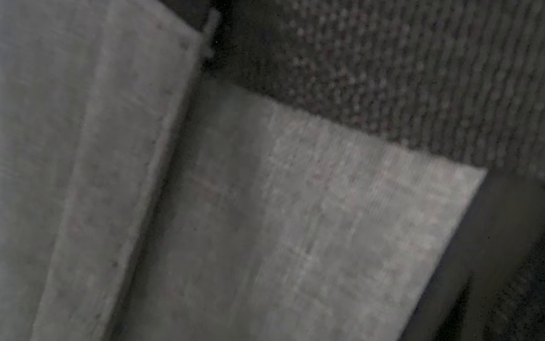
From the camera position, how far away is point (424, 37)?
0.070 meters

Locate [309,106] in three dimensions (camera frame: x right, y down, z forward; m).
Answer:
(0.006, -0.011, 0.082)

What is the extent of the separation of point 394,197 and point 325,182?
1.3 centimetres

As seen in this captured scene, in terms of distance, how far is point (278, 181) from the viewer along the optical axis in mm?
92

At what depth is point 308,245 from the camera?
0.300 feet

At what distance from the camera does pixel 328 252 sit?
0.090 metres

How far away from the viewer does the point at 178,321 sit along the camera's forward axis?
109 mm

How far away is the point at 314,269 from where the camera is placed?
0.301 feet

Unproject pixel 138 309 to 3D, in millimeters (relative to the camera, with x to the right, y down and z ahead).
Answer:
(-32, 31, 113)

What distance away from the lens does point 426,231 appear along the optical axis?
8.2 cm

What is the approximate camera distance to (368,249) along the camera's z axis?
8.7cm

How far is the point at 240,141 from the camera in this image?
93 millimetres

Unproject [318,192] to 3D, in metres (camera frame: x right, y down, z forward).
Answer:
(0.009, 0.004, 0.089)
